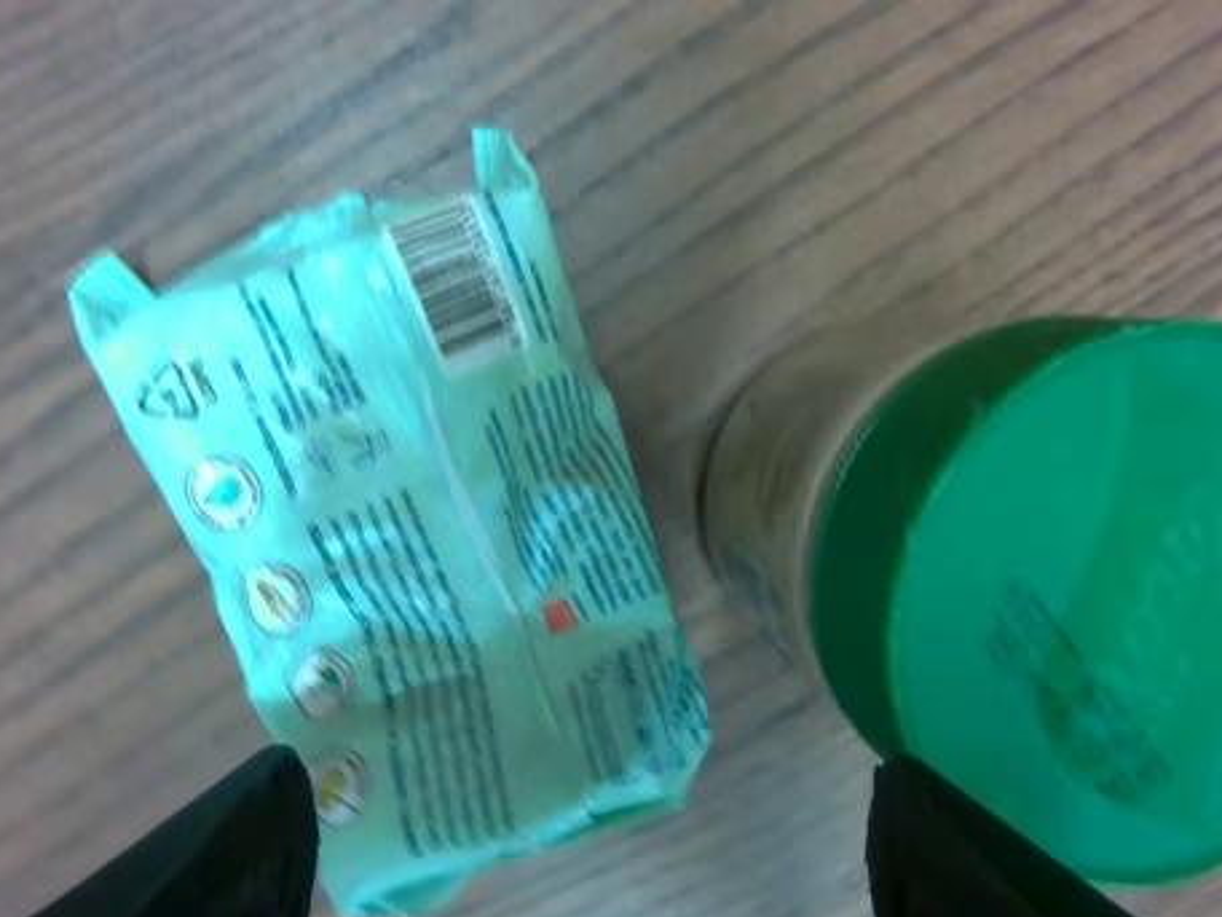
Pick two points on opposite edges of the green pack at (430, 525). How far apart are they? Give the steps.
Actual span ≈ 7.2 cm
Edges: (215, 599), (628, 458)
Apparent span = √((628 - 215)² + (599 - 458)²) = 436 px
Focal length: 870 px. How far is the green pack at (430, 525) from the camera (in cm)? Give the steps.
Distance = focal length × actual span / apparent span = 870 × 7.2 / 436 = 14.4 cm
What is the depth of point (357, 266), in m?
0.13
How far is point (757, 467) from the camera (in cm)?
13.5
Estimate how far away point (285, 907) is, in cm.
8.6
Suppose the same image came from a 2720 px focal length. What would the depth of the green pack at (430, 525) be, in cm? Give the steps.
Distance = focal length × actual span / apparent span = 2720 × 7.2 / 436 = 44.9 cm
